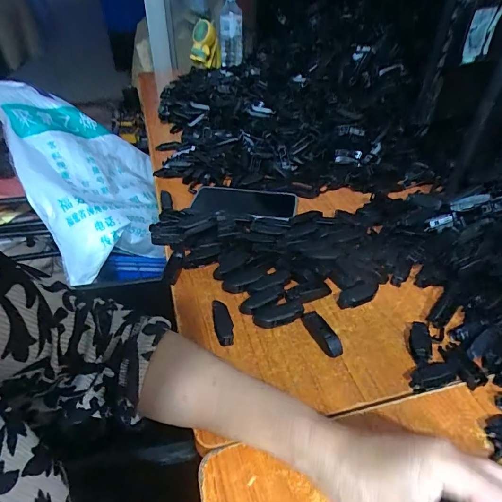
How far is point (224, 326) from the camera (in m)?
0.392
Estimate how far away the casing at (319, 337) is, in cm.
39.3
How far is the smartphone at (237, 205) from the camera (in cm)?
58.2
